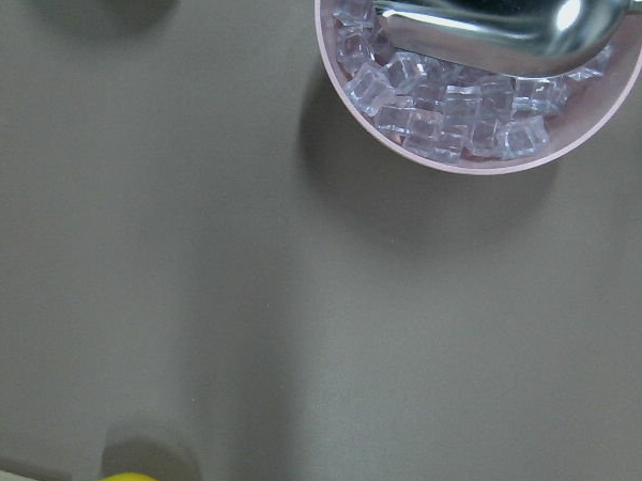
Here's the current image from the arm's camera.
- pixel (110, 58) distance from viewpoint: 0.394 m
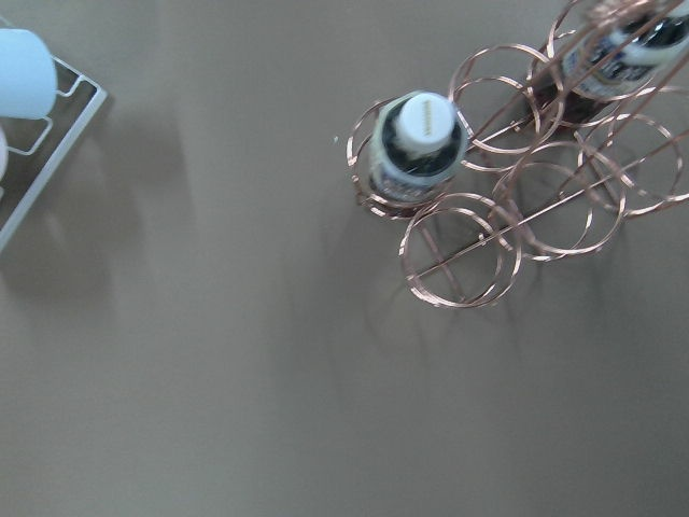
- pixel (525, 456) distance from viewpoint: 0.468 m
